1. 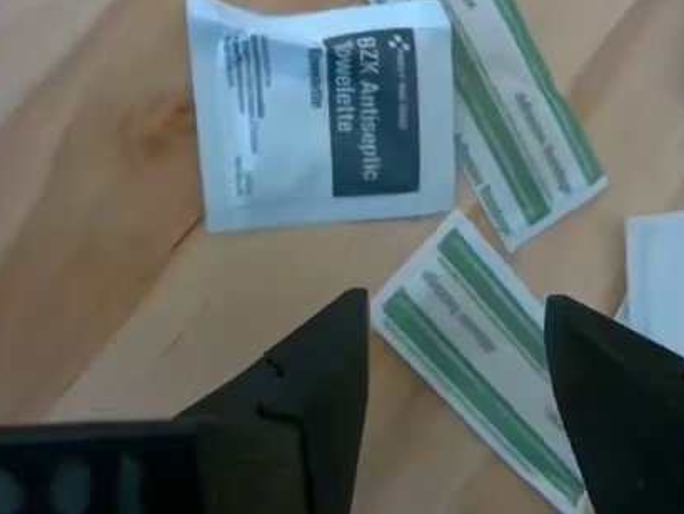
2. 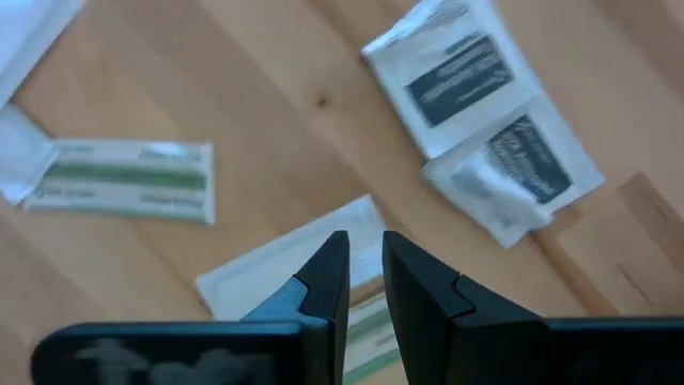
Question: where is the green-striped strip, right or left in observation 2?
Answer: Left.

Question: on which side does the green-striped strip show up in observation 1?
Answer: Right.

